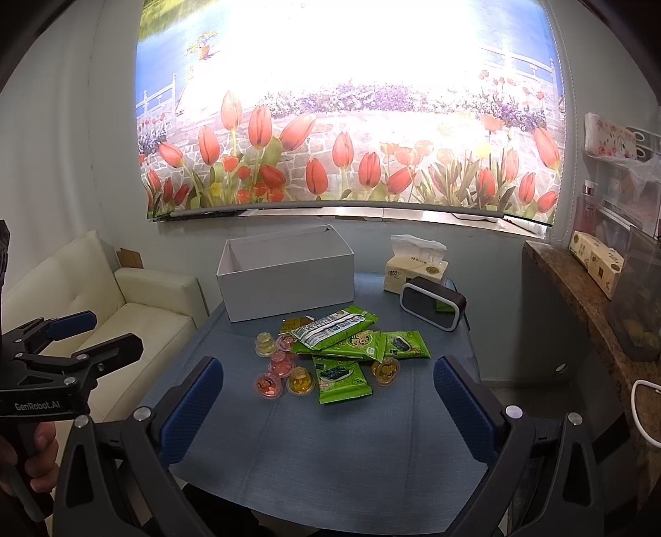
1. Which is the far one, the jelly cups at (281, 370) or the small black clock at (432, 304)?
small black clock
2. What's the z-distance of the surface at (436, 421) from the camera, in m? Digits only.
0.311
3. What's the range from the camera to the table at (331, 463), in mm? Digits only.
275
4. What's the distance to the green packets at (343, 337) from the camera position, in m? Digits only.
0.413
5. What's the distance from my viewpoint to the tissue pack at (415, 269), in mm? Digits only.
542
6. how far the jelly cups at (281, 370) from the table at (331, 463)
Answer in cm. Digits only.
18.0
